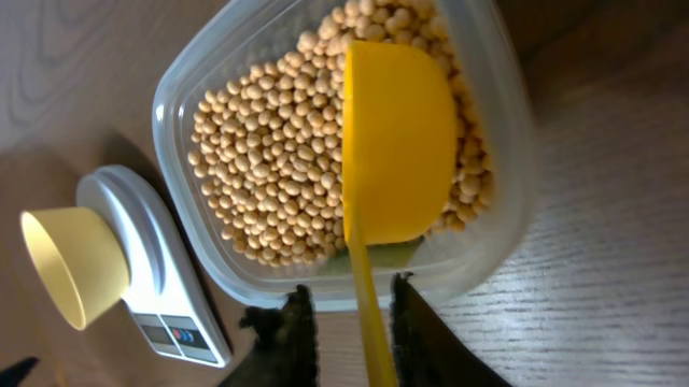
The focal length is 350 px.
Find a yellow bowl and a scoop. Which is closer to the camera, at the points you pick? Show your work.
Yellow bowl: at (75, 251), depth: about 29.2 cm
Scoop: at (401, 122), depth: about 10.0 cm
Comparison: 10.0 < 29.2
Closer to the camera: scoop
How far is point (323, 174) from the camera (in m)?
0.154
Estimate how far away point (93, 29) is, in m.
0.320
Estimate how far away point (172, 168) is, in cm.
17.8
